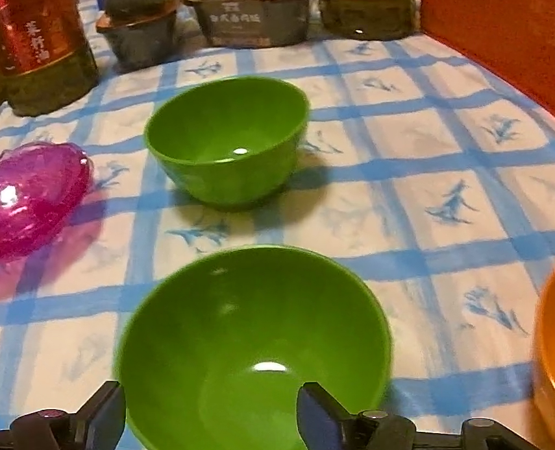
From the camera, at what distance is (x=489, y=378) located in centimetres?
29.6

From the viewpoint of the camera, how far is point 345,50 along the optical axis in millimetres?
680

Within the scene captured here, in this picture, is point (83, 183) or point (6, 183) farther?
point (6, 183)

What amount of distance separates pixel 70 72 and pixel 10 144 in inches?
5.61

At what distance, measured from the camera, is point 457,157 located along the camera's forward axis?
18.44 inches

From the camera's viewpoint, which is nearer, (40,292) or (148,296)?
(148,296)

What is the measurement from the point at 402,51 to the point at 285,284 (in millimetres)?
497

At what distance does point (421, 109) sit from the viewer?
1.770 ft

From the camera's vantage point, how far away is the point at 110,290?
38.7 centimetres

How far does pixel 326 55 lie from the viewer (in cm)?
66.9

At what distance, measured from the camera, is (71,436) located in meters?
0.084

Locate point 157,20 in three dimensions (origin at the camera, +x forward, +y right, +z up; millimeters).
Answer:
(671, -170, 312)

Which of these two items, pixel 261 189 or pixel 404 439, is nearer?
pixel 404 439

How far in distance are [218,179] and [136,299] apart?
0.384 ft

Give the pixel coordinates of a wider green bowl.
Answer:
[254,356]

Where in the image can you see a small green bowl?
[226, 137]

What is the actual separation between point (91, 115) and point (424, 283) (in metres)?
0.494

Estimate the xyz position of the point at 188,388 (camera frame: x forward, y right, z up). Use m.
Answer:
(0.288, -0.054, -0.102)

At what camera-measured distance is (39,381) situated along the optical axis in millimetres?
326
